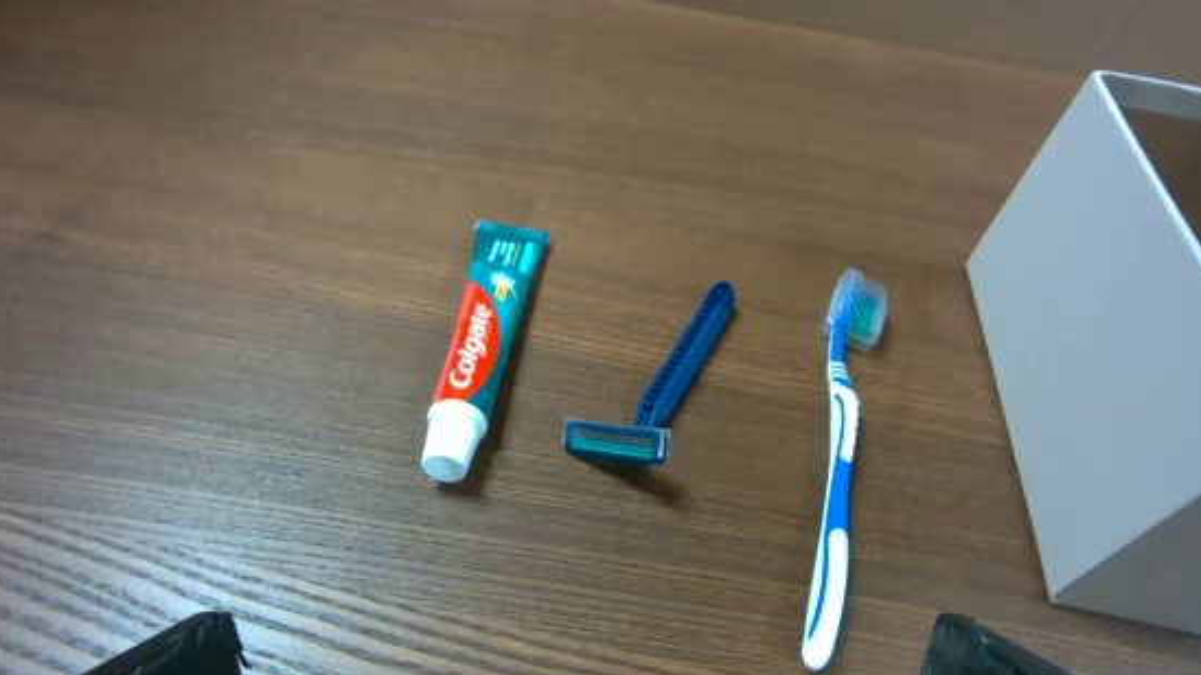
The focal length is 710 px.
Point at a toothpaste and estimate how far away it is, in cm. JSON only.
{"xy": [509, 248], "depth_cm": 32.2}
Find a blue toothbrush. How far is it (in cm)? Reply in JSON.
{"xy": [855, 321], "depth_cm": 31.2}
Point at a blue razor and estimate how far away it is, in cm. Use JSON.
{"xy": [636, 445], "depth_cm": 25.6}
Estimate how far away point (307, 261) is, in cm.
32.1
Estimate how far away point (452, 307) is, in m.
0.310
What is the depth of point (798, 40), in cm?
52.1
